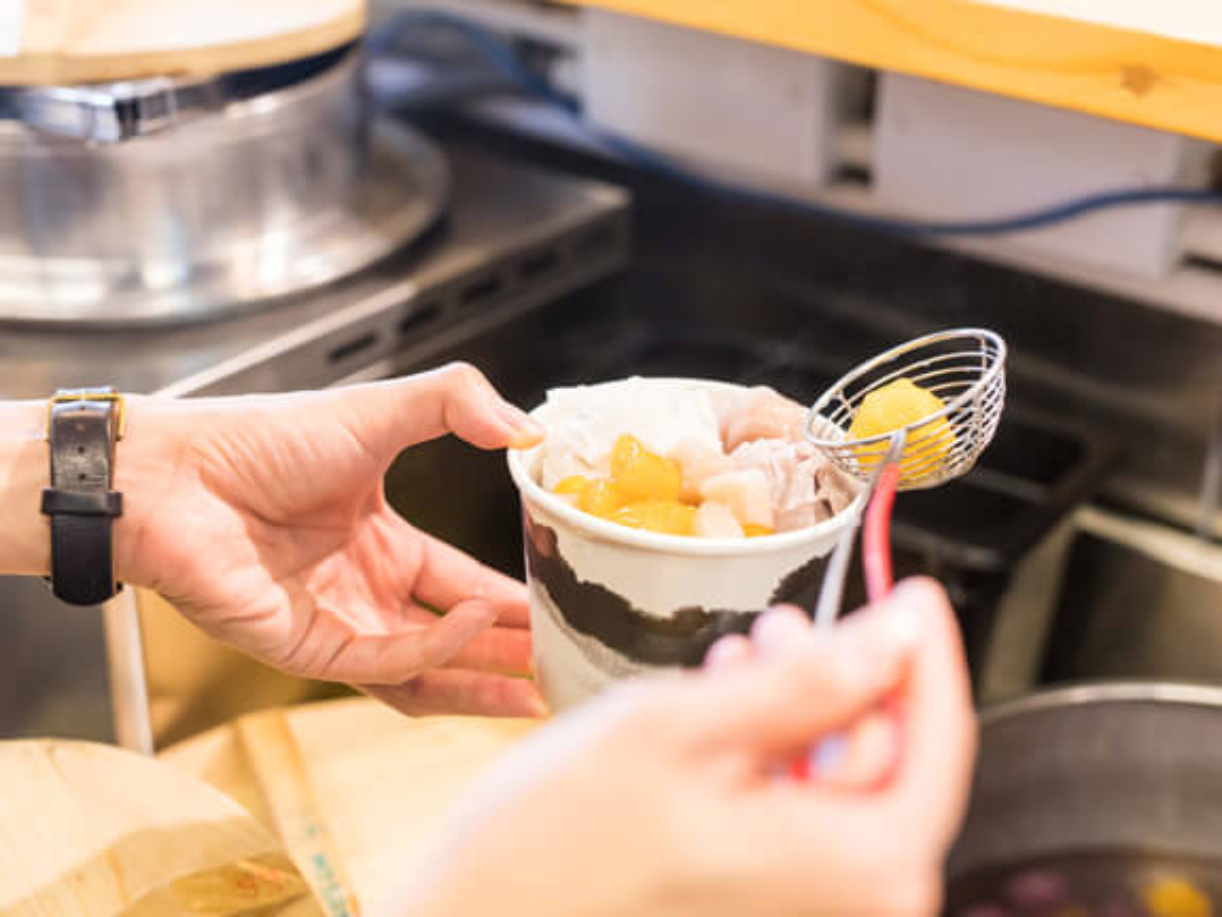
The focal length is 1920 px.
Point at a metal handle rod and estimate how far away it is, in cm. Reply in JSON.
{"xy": [847, 540], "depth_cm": 55.1}
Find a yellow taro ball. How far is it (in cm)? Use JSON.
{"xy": [904, 414], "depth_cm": 57.4}
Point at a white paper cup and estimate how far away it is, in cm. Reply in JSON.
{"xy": [646, 584], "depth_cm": 56.3}
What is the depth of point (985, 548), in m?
0.827
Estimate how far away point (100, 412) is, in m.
0.659
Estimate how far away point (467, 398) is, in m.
0.627
